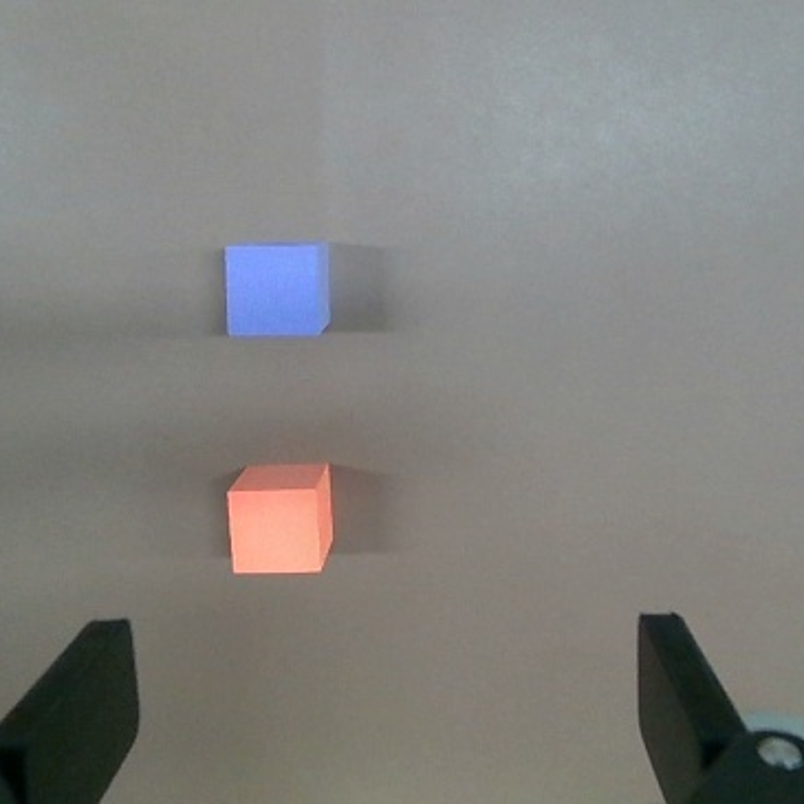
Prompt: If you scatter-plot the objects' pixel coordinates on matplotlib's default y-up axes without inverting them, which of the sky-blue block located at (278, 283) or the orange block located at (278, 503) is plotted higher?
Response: the orange block

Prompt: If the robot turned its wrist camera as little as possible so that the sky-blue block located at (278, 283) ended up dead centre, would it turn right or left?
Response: left

